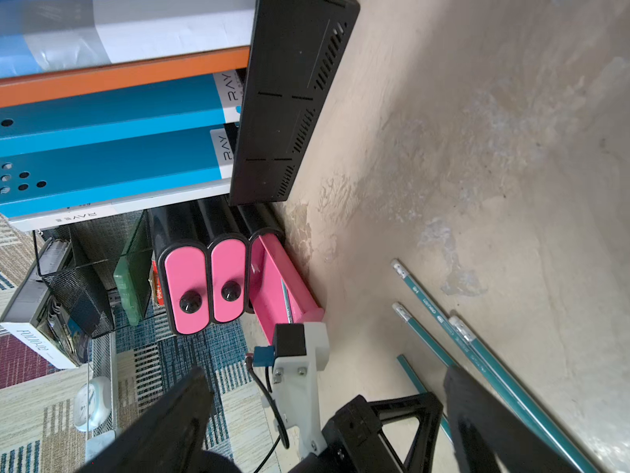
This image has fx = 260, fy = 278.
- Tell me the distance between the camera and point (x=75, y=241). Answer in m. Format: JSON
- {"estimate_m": 0.588}
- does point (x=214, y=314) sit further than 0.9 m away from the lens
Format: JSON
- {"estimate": false}
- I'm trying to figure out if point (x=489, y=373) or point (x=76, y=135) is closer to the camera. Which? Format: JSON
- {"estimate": "point (x=489, y=373)"}
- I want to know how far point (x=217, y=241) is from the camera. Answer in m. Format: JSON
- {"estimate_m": 0.390}
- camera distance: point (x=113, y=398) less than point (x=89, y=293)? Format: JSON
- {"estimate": false}
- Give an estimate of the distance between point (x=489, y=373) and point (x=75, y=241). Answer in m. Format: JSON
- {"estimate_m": 0.754}
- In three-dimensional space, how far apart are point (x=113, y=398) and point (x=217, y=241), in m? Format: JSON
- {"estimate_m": 0.613}
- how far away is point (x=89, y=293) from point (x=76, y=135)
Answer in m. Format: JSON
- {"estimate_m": 0.484}
